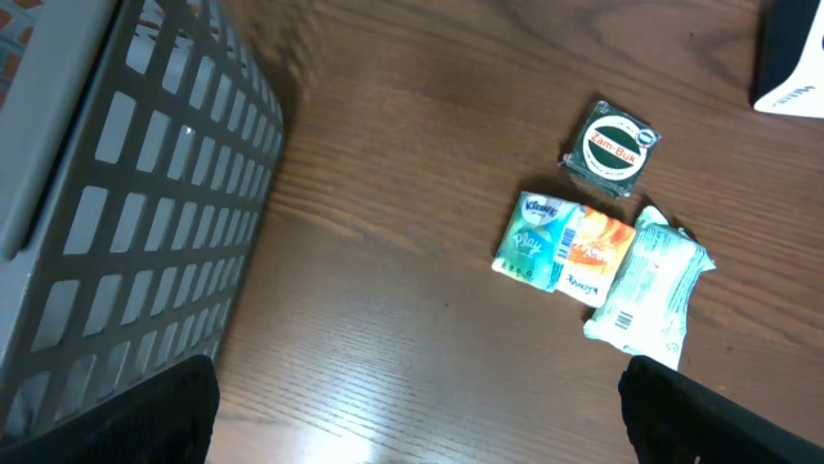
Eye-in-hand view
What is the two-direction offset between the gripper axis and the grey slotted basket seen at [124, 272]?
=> Left by 13.3cm, then down by 2.8cm.
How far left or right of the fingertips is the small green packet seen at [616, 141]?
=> Right by 17.3cm.
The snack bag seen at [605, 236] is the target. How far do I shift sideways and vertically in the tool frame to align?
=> Right by 16.1cm, then down by 8.5cm.
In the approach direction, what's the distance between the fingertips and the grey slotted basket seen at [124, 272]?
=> Approximately 9.1cm.
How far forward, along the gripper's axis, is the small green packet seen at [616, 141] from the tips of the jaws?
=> Approximately 28.6cm.
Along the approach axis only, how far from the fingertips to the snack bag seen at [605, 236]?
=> Approximately 24.3cm.
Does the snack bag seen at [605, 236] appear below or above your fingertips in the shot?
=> Above.
